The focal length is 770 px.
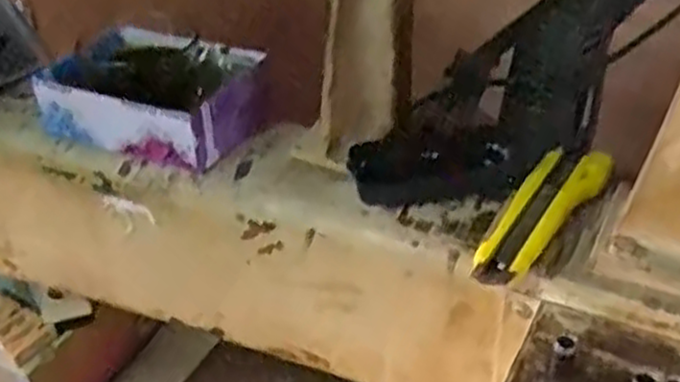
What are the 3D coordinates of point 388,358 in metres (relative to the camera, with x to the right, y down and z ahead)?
(0.033, 0.111, 0.513)

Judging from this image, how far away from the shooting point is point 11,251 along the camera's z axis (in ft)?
2.149

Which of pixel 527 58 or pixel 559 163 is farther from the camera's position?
pixel 527 58

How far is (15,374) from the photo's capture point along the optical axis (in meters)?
0.887

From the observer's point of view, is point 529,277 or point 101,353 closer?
point 529,277

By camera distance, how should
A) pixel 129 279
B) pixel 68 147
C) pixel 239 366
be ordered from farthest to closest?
pixel 239 366, pixel 129 279, pixel 68 147

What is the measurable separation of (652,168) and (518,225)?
79mm

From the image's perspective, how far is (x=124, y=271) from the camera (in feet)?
1.981

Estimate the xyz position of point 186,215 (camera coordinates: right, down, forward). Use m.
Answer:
(-0.105, 0.017, 0.526)

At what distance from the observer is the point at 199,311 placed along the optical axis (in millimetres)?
588

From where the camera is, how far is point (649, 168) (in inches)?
15.30

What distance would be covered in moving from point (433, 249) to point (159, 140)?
0.197 metres

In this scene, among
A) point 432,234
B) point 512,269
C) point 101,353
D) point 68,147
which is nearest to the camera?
point 512,269

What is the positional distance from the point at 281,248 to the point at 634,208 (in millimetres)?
216

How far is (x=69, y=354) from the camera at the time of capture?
941 mm

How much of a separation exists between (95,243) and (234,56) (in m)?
0.190

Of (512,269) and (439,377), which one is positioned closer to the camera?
(512,269)

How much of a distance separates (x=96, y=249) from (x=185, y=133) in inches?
6.68

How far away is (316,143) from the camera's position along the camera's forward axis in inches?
20.19

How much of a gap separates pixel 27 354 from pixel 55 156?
43.9 centimetres

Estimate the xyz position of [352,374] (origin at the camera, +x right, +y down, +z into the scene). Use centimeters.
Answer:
(0.9, 12.9, 54.2)

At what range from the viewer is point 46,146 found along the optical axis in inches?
21.71

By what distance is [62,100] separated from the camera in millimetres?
513
